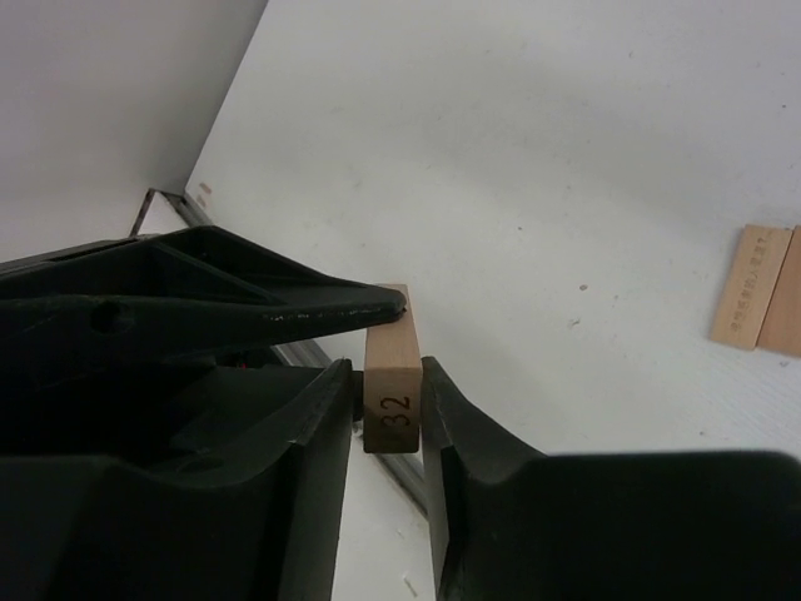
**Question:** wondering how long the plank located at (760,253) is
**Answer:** It comes to about 7.3cm.

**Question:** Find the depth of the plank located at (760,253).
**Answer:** The depth is 29.4cm.

